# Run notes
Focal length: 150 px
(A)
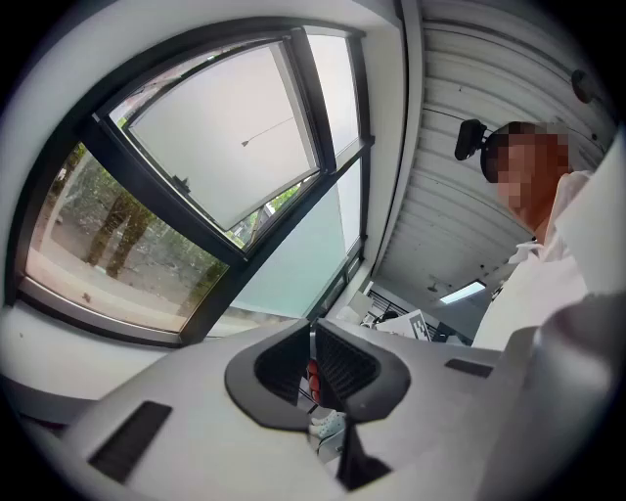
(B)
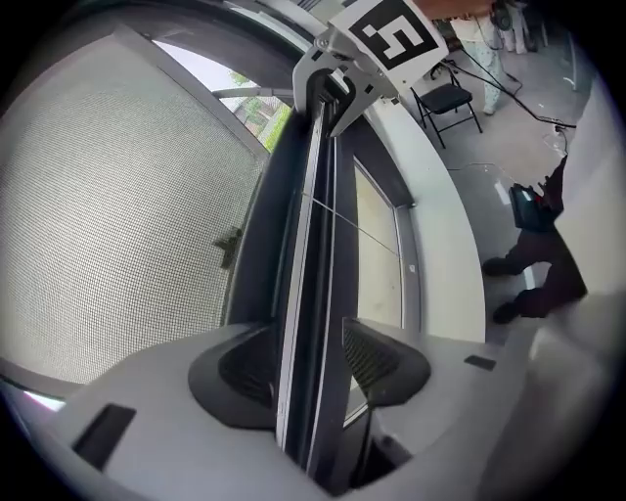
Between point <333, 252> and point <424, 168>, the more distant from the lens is point <424, 168>.
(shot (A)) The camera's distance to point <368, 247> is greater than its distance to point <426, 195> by 141 cm.
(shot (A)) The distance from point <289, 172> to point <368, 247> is 247 cm.
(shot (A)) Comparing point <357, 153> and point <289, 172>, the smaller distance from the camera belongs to point <289, 172>.
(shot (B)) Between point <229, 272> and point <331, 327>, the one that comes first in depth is point <331, 327>.
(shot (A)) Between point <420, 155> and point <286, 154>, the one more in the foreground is point <286, 154>.
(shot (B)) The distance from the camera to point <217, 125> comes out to 35 cm.
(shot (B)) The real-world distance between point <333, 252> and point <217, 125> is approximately 56 cm.
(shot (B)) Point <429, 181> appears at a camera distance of 69 cm.
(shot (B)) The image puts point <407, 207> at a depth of 76 cm.
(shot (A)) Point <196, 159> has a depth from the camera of 55 cm.
